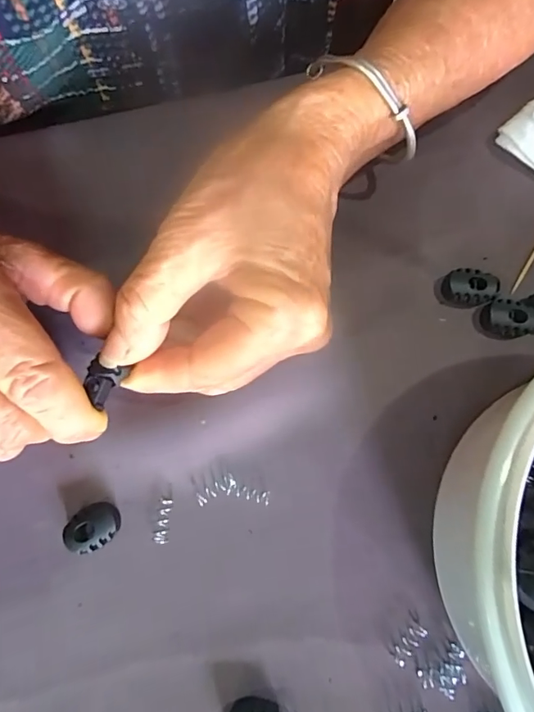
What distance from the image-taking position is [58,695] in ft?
0.582

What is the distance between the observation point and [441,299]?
0.732 feet

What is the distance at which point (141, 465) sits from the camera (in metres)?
0.198

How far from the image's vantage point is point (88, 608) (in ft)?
0.611

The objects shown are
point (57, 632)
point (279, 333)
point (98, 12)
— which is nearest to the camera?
point (279, 333)

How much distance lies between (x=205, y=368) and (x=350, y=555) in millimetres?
102

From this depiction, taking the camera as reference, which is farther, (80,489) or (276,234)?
(80,489)

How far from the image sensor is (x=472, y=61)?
19.9cm

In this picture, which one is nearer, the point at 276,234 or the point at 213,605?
the point at 276,234

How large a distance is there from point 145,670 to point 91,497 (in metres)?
0.071

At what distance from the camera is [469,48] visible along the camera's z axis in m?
0.196

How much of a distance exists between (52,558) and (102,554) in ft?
0.066

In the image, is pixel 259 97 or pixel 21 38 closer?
pixel 21 38

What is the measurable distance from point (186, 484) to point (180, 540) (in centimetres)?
2.3

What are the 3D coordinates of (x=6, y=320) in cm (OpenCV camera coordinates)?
(-8.2, -1.1, 14.5)

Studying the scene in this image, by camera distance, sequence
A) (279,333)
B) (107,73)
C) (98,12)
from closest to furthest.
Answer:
(279,333)
(98,12)
(107,73)

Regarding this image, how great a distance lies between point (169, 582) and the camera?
0.192m

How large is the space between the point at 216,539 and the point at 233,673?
0.167ft

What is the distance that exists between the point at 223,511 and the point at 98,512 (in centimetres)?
5.1

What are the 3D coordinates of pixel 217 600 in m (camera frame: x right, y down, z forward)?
(-0.021, 0.101, 0.190)

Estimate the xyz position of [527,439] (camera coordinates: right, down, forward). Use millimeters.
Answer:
(74, 24, 133)

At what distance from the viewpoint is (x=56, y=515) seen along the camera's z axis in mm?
192

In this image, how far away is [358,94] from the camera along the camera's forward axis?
0.566 ft
